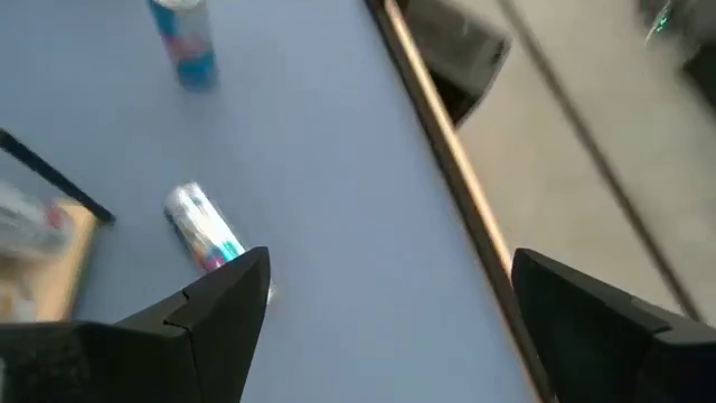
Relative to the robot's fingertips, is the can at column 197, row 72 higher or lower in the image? higher
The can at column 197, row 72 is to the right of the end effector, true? no
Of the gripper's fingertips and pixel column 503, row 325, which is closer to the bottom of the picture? pixel column 503, row 325
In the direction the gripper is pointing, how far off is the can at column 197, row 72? roughly 354 millimetres
